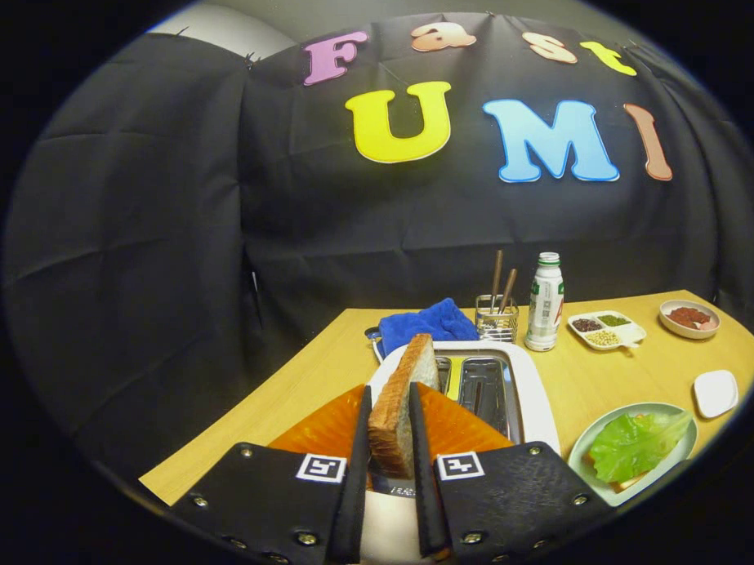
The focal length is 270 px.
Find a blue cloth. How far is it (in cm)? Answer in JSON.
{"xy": [442, 321], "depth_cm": 47.8}
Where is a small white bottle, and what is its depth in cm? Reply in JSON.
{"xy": [547, 284], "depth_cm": 40.4}
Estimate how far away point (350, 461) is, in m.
0.070
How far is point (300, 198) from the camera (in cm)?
75.3
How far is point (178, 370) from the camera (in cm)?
56.4
